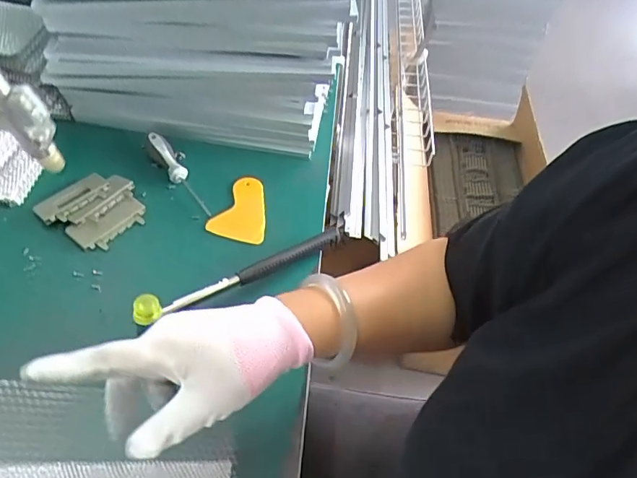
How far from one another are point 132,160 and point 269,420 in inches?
15.99

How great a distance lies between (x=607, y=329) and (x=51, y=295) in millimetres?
529

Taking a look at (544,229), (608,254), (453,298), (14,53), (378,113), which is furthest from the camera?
(378,113)

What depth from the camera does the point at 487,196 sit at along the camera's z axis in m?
1.224

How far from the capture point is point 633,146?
0.830 feet

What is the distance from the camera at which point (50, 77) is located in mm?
614

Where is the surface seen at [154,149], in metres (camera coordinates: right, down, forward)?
(-0.217, -0.118, 0.672)

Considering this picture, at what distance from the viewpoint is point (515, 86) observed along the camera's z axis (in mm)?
1644

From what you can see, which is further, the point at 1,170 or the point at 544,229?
the point at 1,170

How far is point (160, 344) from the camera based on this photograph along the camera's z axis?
32.9cm

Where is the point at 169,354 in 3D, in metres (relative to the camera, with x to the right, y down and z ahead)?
(-0.097, 0.075, 0.330)

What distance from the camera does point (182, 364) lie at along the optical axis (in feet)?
1.093

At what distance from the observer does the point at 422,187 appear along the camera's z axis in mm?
1004

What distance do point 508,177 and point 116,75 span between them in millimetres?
950

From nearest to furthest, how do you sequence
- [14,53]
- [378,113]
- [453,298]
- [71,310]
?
[453,298] → [71,310] → [14,53] → [378,113]

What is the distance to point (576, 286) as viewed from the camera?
25.8 cm

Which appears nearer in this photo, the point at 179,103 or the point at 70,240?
the point at 70,240

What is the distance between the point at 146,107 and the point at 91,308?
27.6 centimetres

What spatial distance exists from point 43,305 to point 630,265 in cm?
54.6

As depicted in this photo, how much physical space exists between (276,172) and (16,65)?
36.0cm

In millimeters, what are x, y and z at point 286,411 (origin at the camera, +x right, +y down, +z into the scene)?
(-29, 158, 464)

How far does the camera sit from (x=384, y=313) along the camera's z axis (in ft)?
1.373
